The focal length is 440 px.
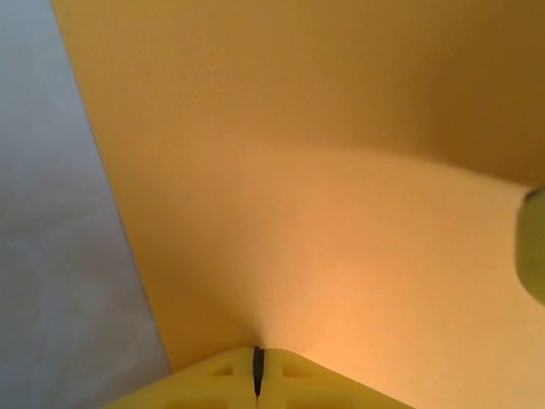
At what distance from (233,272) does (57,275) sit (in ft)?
0.10

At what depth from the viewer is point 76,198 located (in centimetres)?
6.9

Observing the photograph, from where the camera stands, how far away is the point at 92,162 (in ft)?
0.23

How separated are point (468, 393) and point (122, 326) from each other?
0.11 m

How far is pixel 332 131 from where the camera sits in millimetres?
89

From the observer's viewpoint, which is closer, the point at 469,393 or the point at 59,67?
the point at 59,67

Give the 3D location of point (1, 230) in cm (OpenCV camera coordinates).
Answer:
(-4.1, 0.4, 6.5)

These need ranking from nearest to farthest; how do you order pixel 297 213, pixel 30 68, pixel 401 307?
pixel 30 68 < pixel 297 213 < pixel 401 307

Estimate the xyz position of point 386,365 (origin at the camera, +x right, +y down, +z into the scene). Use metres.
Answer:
(0.029, 0.042, 0.114)

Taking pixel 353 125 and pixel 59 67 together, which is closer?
pixel 59 67

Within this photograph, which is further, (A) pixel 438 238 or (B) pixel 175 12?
(A) pixel 438 238

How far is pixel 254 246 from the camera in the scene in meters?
0.09

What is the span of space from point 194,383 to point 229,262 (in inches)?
0.90

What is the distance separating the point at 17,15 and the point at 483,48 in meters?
0.10

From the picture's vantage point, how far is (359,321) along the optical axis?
0.343ft

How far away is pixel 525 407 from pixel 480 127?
0.349 ft

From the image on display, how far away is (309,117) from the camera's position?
86mm

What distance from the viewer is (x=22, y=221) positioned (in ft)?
0.22

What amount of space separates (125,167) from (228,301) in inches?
1.30

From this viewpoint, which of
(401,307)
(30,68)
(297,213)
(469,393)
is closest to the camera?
(30,68)

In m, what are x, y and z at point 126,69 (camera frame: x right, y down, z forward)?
(-0.023, -0.021, 0.068)

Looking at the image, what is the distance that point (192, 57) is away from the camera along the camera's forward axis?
7.2 cm

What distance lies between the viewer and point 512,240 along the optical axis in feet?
0.41
